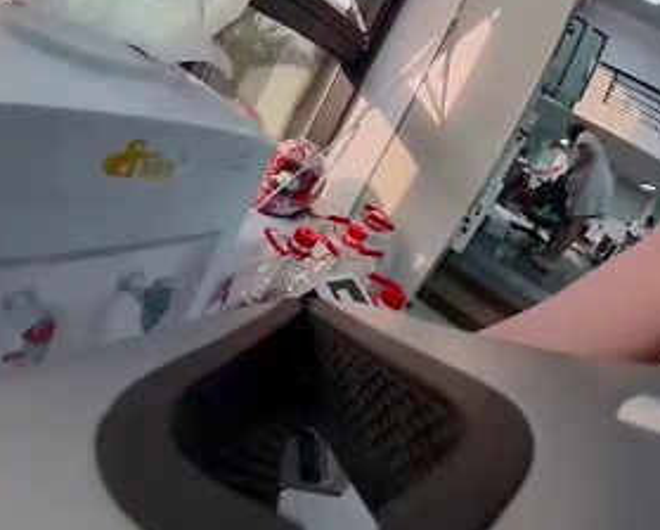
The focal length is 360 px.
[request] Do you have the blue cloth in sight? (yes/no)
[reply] No.
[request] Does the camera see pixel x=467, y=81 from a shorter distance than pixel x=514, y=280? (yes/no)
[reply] Yes.
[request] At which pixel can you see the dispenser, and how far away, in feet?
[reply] x=48, y=221, 0.6 ft
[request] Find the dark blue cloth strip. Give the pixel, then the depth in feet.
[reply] I can't tell, because I don't see any dark blue cloth strip.
